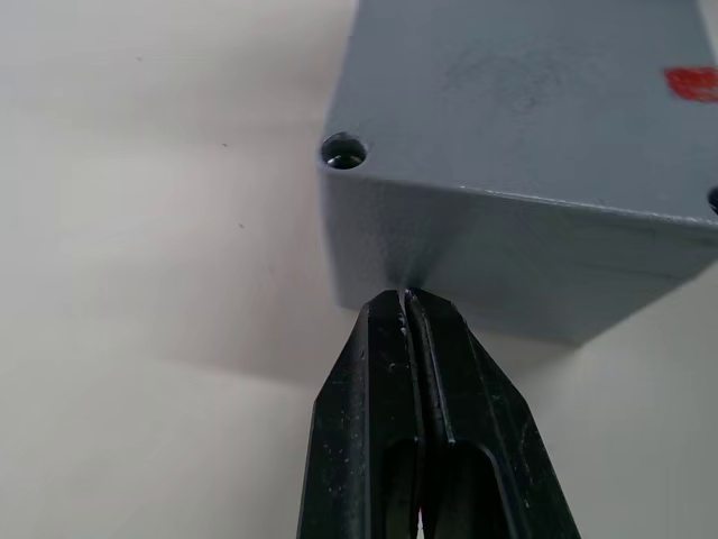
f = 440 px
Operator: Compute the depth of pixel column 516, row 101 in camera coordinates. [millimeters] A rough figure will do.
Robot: ~80 mm.
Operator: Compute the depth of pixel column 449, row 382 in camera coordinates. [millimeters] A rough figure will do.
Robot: ~64 mm.
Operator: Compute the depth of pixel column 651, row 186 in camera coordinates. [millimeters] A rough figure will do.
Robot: ~69 mm.
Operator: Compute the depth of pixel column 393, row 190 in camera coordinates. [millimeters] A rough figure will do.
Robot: ~71 mm.
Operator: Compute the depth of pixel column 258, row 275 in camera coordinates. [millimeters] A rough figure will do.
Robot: ~126 mm.
